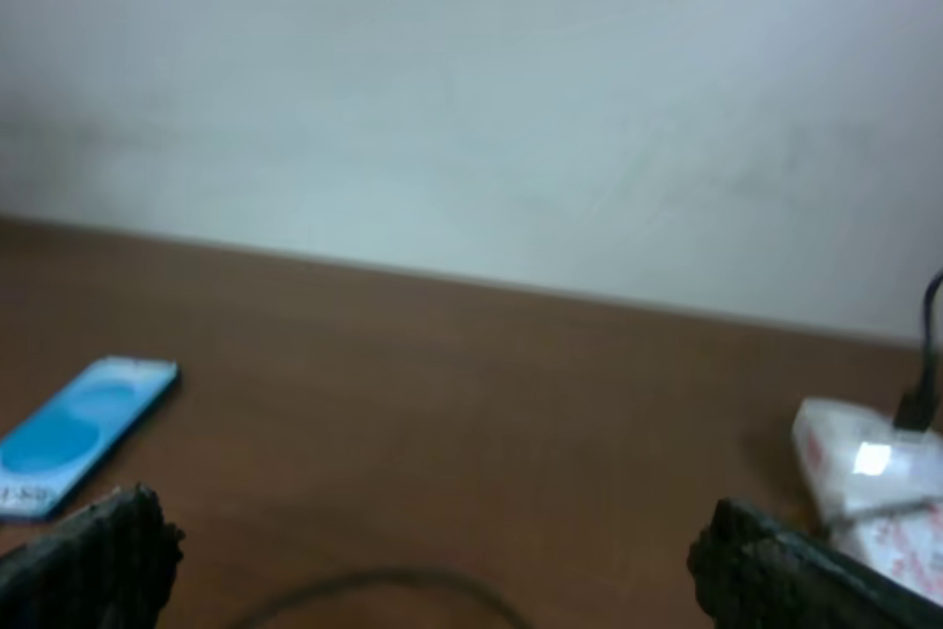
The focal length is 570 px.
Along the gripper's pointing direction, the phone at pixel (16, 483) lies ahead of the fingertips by 19 cm.
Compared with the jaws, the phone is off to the left.
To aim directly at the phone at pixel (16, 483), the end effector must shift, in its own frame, down.
